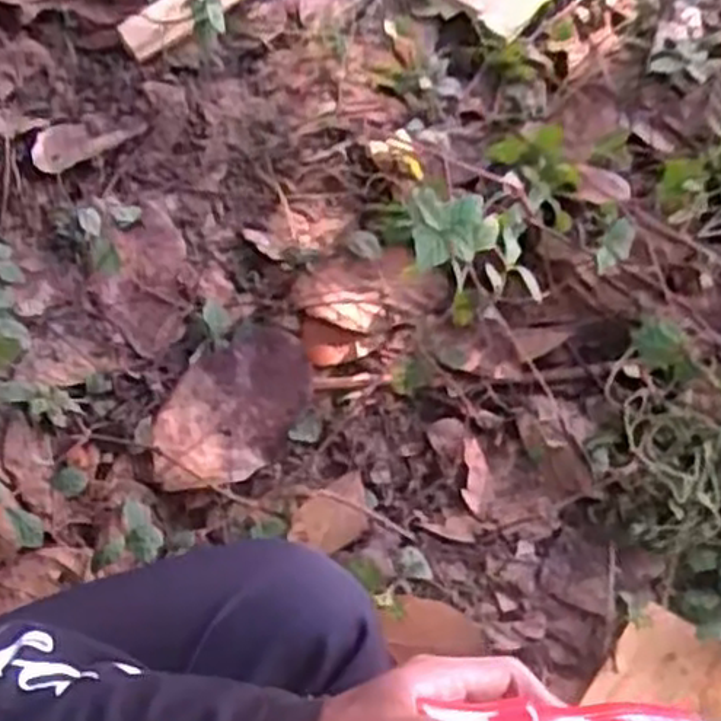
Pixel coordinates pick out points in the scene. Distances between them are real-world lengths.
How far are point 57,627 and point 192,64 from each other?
61.6cm

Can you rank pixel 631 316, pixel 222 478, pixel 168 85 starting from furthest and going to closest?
pixel 168 85 > pixel 631 316 > pixel 222 478

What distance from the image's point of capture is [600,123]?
2.980ft

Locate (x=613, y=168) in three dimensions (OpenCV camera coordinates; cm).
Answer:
(20.6, -15.2, 89.8)

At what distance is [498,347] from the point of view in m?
0.785

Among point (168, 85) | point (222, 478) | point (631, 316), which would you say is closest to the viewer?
point (222, 478)

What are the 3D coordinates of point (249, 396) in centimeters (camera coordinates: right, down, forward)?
(-8.7, 3.0, 75.1)

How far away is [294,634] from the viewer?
427mm

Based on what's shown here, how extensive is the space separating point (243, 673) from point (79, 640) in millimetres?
77

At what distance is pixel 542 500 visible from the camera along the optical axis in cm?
73.2

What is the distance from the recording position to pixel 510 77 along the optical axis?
94.7 centimetres

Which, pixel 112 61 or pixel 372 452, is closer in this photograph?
pixel 372 452

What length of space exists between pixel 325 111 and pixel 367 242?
0.547 feet

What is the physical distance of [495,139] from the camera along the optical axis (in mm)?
893

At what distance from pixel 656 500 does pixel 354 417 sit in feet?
0.737

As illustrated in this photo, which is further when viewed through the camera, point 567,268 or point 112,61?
point 112,61

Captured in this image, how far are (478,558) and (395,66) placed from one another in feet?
1.534

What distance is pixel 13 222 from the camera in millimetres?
801

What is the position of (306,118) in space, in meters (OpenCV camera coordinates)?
(-0.053, -0.206, 0.905)

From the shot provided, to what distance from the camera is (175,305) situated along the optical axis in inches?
31.06

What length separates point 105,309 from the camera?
77.9cm

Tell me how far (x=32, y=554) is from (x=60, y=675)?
297 millimetres
